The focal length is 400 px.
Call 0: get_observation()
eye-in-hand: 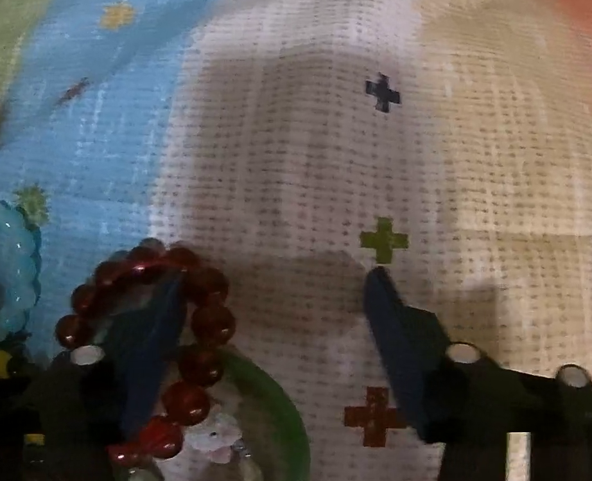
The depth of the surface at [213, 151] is 13.7 cm.
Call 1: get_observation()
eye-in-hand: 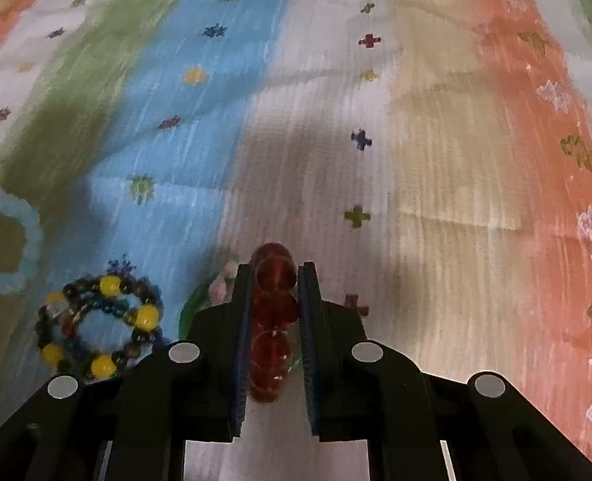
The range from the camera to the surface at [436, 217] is 23.7 cm.
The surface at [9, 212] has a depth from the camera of 24.1 cm.
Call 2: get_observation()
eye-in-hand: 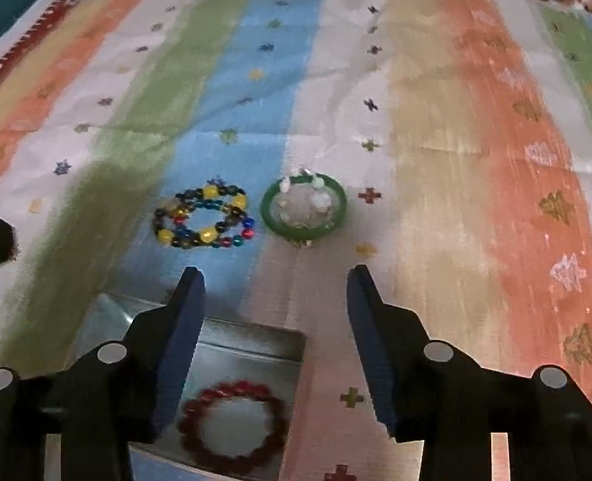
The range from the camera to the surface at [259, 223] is 33.2 cm.
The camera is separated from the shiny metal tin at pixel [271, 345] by 24.4 cm.
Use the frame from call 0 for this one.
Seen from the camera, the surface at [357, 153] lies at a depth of 13.4 cm.
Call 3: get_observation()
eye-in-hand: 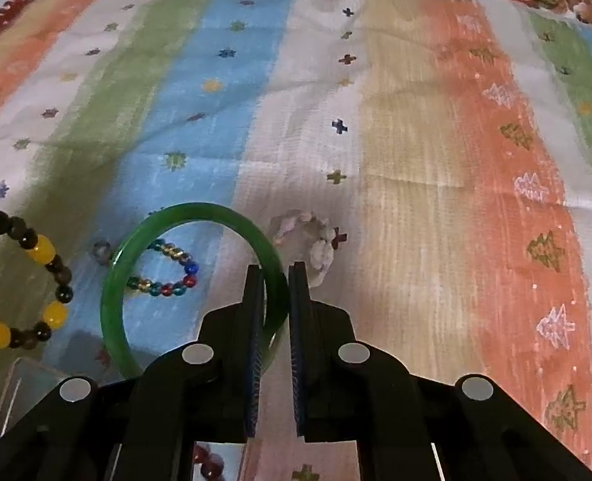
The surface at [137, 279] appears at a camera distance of 27.8 cm.
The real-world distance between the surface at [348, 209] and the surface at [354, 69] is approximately 18.3 cm.
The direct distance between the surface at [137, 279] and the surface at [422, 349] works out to 20.9 cm.
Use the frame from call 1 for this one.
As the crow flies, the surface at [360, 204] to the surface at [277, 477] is 16.5 cm.
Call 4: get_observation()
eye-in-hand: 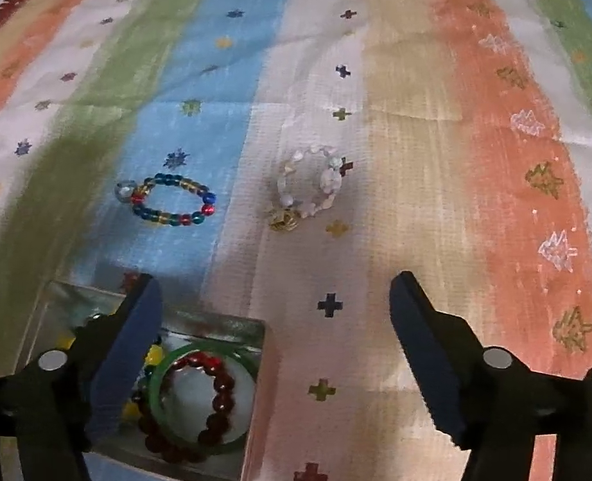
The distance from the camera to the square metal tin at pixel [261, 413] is 21.0 cm.
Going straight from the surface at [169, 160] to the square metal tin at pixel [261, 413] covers 22.0 cm.
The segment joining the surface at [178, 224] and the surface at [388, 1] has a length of 37.9 cm.
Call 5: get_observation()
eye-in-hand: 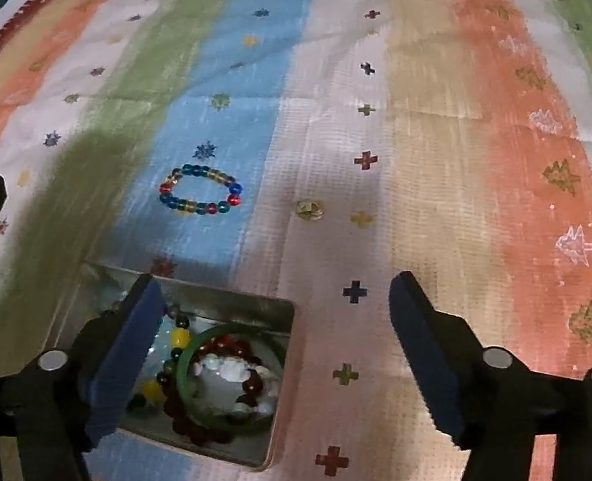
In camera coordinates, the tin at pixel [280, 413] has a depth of 21.7 cm.
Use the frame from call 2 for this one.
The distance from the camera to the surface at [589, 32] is 47.8 cm.
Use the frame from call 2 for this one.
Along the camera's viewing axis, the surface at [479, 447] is 5.8 cm out.
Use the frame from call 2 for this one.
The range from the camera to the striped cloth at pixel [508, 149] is 35.4 cm.
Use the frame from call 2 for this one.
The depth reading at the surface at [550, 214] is 31.5 cm.
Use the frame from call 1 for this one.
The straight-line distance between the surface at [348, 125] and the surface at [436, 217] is 8.7 cm.
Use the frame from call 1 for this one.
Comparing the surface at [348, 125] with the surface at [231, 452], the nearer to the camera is the surface at [231, 452].
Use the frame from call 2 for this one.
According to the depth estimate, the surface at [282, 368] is 26.2 cm from the camera.
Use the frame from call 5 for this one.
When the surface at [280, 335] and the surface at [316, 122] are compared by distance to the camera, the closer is the surface at [280, 335].
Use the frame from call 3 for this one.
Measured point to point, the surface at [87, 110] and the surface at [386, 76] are 33.1 cm apart.
